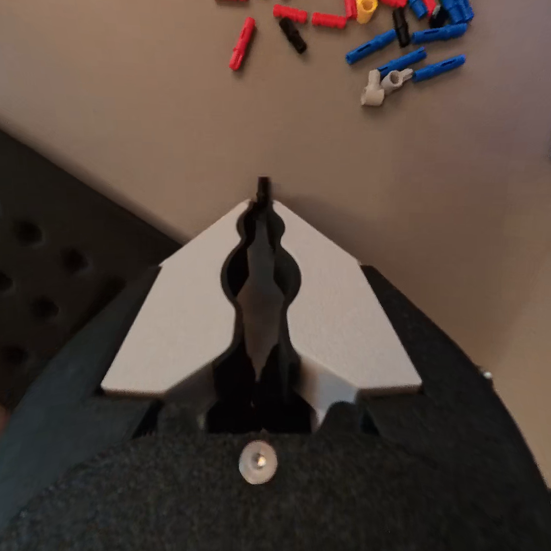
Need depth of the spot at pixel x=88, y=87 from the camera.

13.8 cm

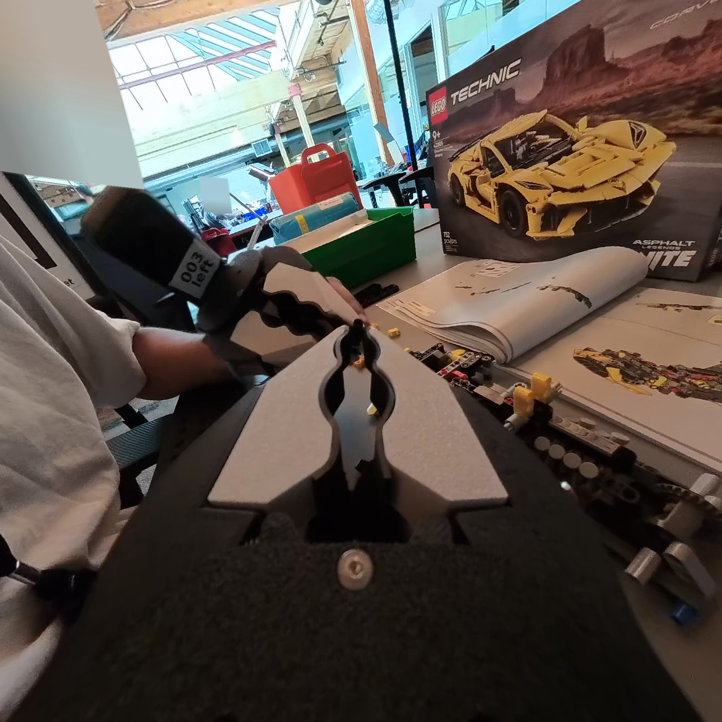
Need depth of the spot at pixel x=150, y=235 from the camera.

19.0 cm

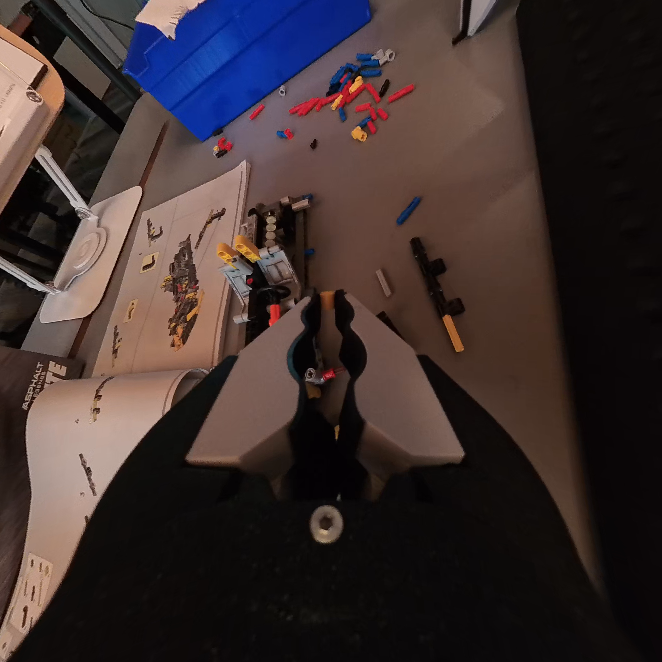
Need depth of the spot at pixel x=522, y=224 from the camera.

17.6 cm

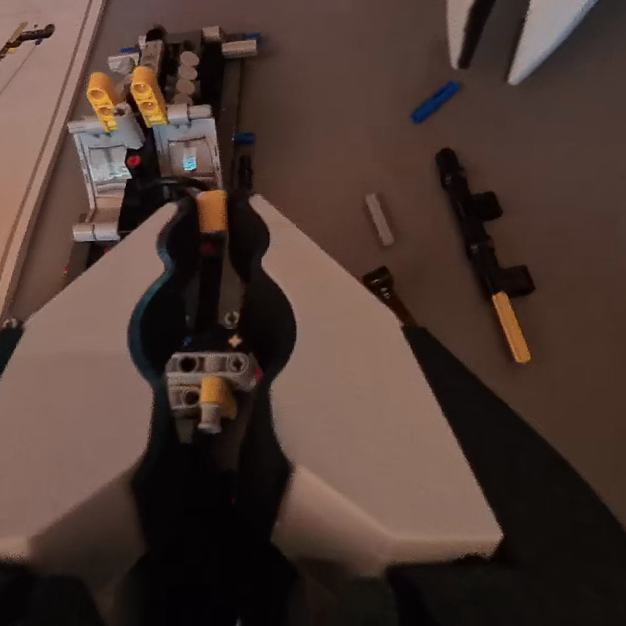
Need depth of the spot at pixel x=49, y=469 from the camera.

6.9 cm

